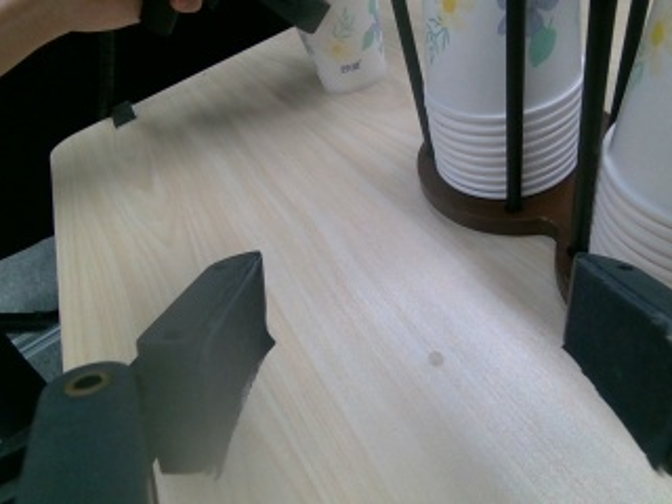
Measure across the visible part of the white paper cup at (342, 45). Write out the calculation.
Physical size ≈ 5.6 cm
Edges: (308, 50), (382, 40)
Apparent size = sqrt((382 - 308)^2 + (50 - 40)^2) = 75 px
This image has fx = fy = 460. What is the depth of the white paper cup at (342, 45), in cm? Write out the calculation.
Depth = focal length * physical size / apparent size = 460 * 5.6 / 75 = 34.3 cm
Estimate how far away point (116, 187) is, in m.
0.341
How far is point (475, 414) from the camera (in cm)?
16.6
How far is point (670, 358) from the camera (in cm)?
6.8
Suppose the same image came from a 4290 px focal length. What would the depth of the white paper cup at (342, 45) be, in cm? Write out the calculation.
Depth = focal length * physical size / apparent size = 4290 * 5.6 / 75 = 320.3 cm
